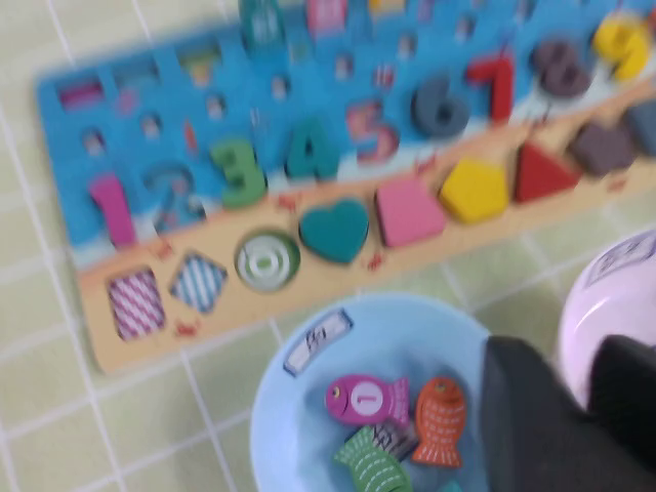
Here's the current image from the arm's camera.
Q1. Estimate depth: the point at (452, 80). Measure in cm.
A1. About 36.9 centimetres

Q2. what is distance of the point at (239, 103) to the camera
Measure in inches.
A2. About 14.4 inches

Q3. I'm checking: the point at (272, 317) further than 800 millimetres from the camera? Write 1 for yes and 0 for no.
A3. 0

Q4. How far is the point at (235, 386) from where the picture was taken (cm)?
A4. About 31.4 centimetres

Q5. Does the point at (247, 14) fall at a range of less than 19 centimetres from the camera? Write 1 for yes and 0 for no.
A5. 0

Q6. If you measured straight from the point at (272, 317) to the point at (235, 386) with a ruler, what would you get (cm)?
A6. About 4.0 centimetres

